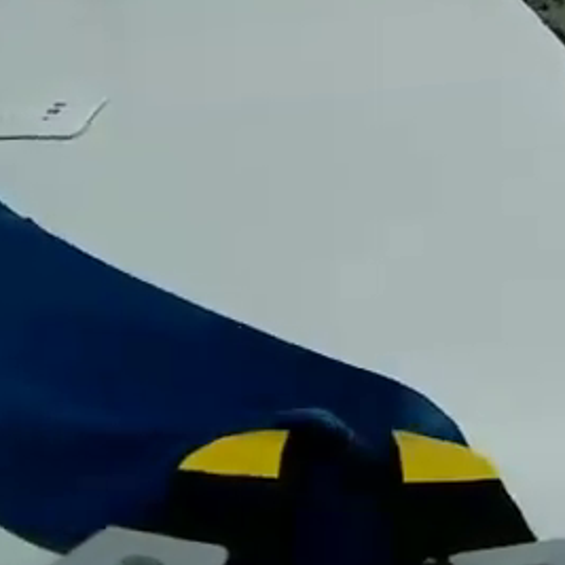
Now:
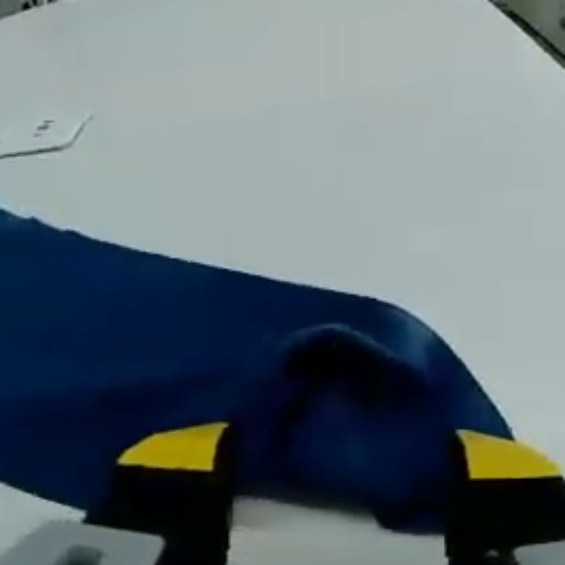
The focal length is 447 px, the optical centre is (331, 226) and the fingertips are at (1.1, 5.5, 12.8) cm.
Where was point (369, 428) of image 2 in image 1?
[337, 507]
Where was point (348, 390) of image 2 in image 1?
[321, 469]
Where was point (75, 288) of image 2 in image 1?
[59, 305]
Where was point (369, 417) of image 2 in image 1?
[337, 494]
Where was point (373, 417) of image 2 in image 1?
[341, 493]
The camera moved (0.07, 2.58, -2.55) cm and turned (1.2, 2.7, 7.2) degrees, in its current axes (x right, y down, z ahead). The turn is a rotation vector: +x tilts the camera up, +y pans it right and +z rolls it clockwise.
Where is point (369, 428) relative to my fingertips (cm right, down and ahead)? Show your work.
Match in image 1: (337, 507)
Lens distortion: too large to triangulate
Depth by eye ≈ 14.8 cm
Right of the camera ≈ 1.3 cm
Down from the camera ≈ 7.2 cm
Offset = (right, down, depth) - fingertips = (1.3, 7.2, 14.8) - (1.1, 5.5, 12.8) = (0.2, 1.7, 2.0) cm
If I closed now, would that point be between the fingertips? no
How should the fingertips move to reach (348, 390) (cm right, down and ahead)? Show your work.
Match in image 1: (321, 469)
Lens distortion: too large to triangulate
Depth by eye ≈ 15.8 cm
Right of the camera ≈ 0.6 cm
Down from the camera ≈ 6.1 cm
Offset = (right, down, depth) - fingertips = (0.6, 6.1, 15.8) - (1.1, 5.5, 12.8) = (-0.5, 0.6, 3.0) cm
If I closed now, would that point be between the fingertips? no
